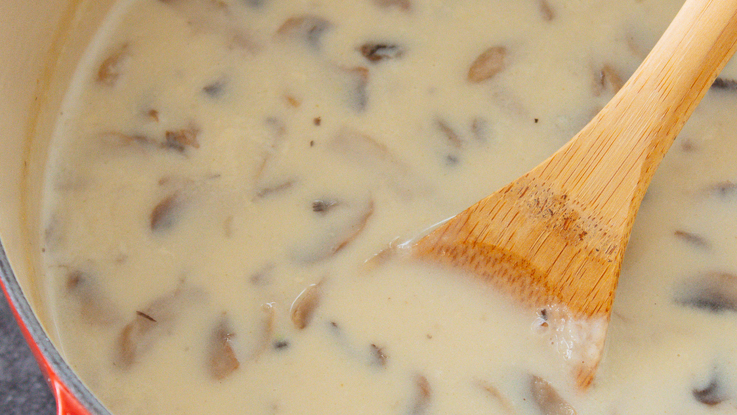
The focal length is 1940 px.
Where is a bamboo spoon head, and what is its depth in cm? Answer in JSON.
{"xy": [545, 250], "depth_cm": 50.9}
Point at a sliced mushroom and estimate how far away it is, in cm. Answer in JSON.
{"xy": [205, 15], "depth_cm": 57.9}
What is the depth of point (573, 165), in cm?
50.4
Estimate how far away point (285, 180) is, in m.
0.540
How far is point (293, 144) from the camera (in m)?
0.547
